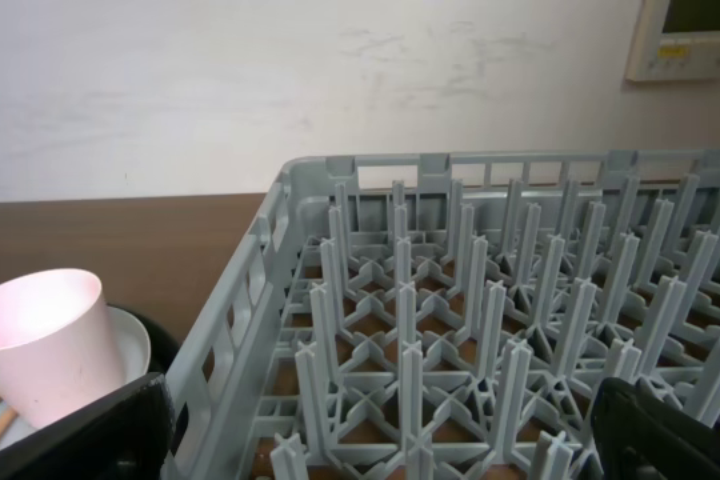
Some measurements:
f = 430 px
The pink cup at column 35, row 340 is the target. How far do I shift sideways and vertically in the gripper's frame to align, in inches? Left: 7.3 inches, down: 3.0 inches.
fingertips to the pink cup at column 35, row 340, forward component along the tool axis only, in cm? 11.5 centimeters.
